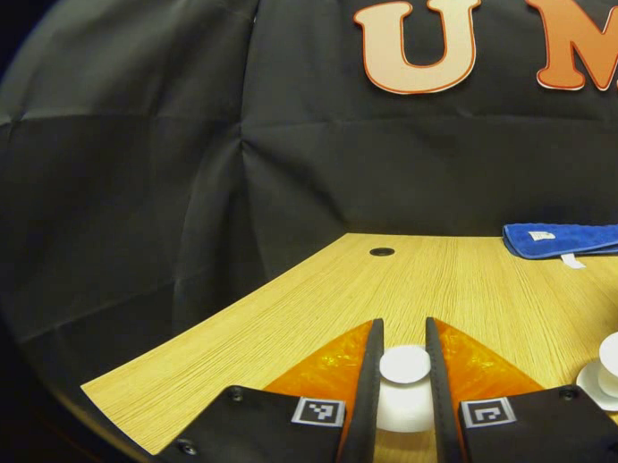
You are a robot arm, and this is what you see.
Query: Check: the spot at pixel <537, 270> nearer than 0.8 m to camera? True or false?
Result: true
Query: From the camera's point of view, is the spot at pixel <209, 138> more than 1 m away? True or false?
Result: false
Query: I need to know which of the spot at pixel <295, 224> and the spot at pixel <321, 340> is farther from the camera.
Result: spot at pixel <295, 224>
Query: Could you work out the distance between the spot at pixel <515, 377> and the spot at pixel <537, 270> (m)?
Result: 0.44
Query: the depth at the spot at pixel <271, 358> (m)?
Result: 0.28
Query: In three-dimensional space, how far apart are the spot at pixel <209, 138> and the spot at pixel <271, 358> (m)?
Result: 0.55
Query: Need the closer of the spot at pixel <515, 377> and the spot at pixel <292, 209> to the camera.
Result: spot at pixel <515, 377>
